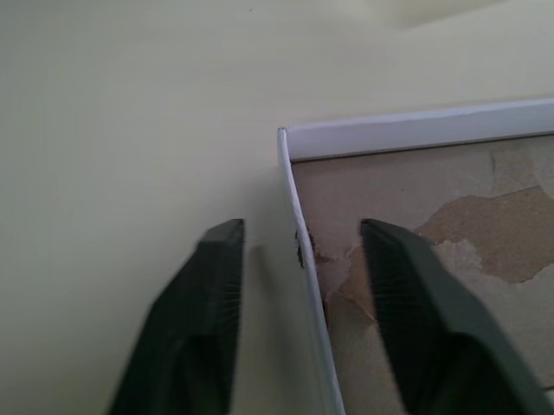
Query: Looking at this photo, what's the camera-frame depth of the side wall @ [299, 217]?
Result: approximately 0.10 meters
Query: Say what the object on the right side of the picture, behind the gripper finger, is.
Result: It is a shallow open box or lid with thin white walls and a worn, brownish-grey cardboard inside.
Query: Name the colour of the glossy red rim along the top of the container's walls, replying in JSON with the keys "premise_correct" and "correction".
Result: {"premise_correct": false, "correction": "The walls and their rim are white, not red."}
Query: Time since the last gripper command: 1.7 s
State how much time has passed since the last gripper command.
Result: 1.7 s have passed since the last gripper command.
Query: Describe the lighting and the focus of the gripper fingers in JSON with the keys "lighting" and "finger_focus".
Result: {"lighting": "dim", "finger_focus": "blurry"}
